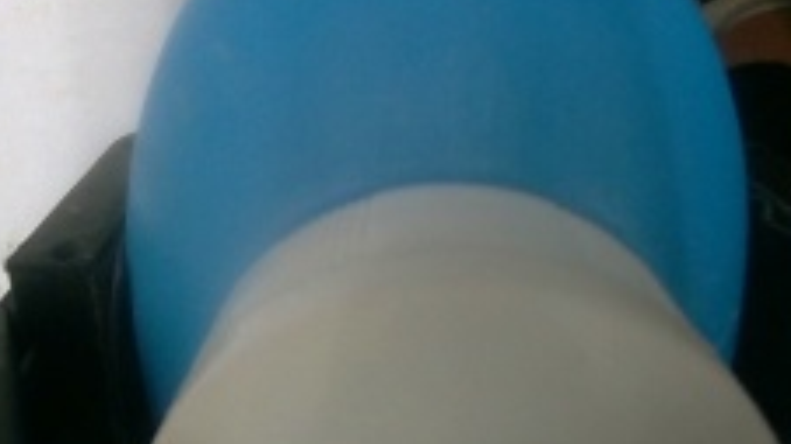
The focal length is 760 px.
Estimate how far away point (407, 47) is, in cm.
7.4
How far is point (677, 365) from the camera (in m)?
0.051
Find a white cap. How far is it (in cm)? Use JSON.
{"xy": [460, 400], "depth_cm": 4.7}
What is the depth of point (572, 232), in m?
0.063
